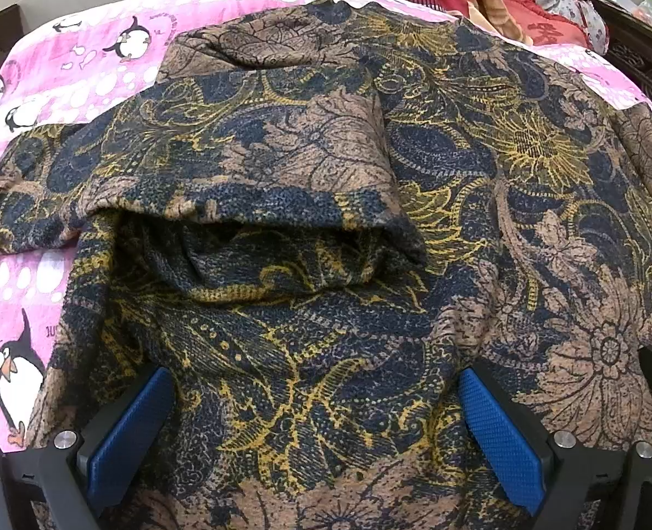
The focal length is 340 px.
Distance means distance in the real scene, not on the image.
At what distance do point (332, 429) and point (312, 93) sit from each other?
0.521 feet

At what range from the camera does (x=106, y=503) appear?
0.165ft

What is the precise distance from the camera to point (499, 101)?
20.3 cm

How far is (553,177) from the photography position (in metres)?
0.173

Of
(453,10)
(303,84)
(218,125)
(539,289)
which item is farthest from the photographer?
(453,10)

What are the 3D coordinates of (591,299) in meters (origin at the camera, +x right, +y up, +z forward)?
(0.127, -0.015, 0.123)

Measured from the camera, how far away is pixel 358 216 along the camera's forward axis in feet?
0.329

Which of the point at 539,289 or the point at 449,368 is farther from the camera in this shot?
the point at 539,289

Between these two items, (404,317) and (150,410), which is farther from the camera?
(404,317)

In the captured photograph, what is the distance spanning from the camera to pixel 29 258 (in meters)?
0.121

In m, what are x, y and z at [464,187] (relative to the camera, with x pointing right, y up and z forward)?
(0.066, 0.037, 0.149)

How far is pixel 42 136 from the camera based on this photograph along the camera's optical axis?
0.158 m

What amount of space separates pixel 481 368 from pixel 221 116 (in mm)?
161

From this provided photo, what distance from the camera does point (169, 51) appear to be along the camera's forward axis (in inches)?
7.30

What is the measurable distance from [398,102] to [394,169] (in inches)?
2.30

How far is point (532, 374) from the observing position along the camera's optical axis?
0.328 feet

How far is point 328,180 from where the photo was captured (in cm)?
11.4

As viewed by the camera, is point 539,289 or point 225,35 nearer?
point 539,289

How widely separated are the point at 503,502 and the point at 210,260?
12.4cm

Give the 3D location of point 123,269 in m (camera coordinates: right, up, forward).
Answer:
(-0.078, -0.001, 0.114)

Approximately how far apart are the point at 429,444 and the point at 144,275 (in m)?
0.115

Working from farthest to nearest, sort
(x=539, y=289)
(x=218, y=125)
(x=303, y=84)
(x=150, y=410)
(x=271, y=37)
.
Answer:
(x=271, y=37) > (x=303, y=84) > (x=218, y=125) > (x=539, y=289) > (x=150, y=410)
